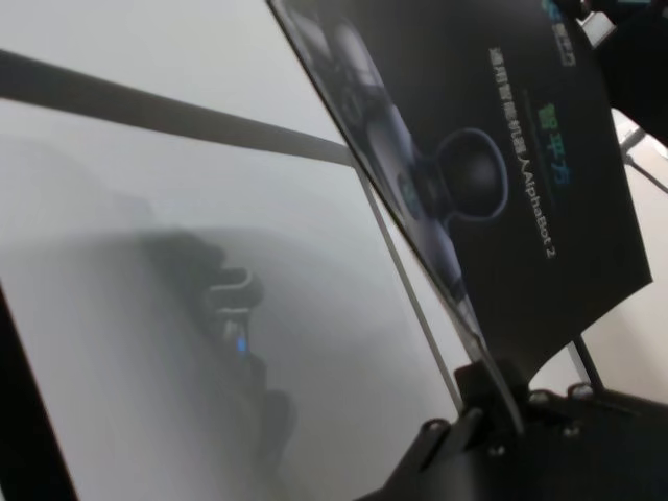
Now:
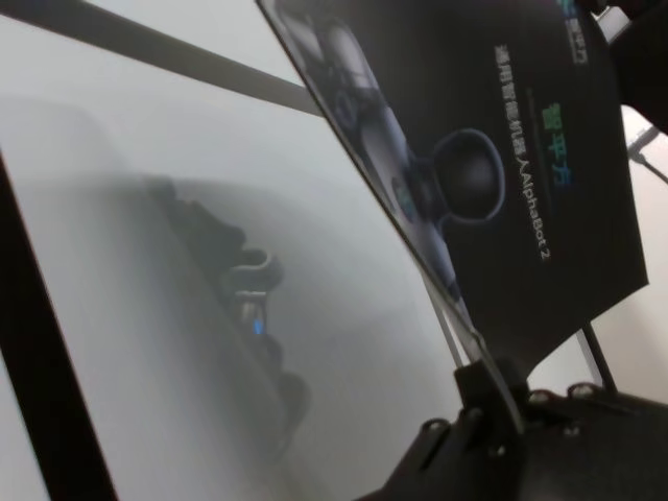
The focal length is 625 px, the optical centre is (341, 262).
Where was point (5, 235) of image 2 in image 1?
out of view
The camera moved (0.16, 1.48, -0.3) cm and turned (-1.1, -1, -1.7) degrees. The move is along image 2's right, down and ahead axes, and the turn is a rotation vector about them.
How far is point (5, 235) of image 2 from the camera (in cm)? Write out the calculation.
In image 1: out of view, so can't triangulate
Estimated depth ≈ 13.8 cm
